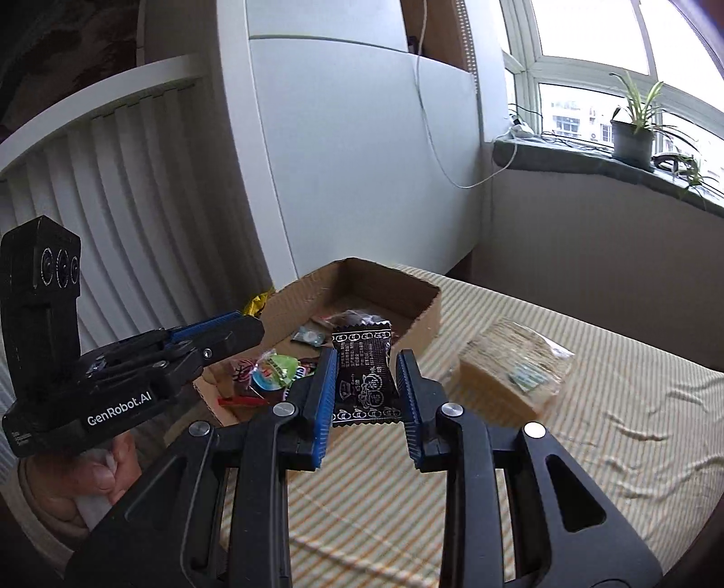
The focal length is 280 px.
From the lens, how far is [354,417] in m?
0.108

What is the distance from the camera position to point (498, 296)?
1.201 feet

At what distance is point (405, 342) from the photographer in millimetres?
252

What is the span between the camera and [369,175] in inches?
15.84

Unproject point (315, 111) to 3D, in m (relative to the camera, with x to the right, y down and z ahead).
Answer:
(-0.060, -0.219, 0.299)

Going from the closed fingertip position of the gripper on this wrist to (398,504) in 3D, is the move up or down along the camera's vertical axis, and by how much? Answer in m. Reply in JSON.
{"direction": "down", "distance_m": 0.132}

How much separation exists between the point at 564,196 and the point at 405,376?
709 mm

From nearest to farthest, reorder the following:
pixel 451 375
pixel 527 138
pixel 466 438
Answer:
pixel 466 438
pixel 451 375
pixel 527 138

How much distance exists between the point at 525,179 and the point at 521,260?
23.5cm

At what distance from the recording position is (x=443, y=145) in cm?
52.1

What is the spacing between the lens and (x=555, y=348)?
0.720ft

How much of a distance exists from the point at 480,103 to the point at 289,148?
0.593m

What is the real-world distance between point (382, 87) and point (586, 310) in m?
0.749

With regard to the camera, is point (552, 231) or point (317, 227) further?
point (552, 231)

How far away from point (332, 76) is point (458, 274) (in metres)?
0.687

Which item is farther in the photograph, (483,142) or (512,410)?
(483,142)

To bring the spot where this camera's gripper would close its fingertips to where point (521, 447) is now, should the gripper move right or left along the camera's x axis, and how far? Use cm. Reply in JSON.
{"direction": "right", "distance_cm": 4.3}

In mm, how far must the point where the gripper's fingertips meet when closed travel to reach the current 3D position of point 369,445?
136

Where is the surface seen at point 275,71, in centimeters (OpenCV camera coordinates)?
(-10.1, -24.7, 23.8)

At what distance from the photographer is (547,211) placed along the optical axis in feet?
1.946

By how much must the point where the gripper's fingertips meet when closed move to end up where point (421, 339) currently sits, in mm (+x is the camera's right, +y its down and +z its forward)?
(60, 20, 156)

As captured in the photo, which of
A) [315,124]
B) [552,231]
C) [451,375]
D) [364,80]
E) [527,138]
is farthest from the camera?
[527,138]

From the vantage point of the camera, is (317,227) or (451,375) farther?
(317,227)

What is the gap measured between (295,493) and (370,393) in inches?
6.11

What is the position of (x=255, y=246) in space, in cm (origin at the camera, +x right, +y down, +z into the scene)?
(-12.7, -4.7, 31.0)

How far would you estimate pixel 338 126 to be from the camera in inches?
13.06

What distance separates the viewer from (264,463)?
55mm
